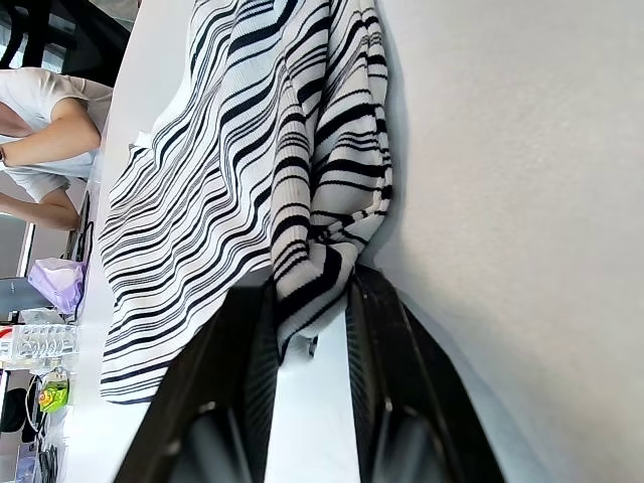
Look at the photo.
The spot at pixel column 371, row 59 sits 10cm from the camera.
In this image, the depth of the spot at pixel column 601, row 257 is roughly 6cm.
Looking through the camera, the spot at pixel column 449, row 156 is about 9cm away.
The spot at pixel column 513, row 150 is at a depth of 7cm.
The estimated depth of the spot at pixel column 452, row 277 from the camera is 8cm.
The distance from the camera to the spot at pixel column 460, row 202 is 8cm.
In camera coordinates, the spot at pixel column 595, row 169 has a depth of 6cm.
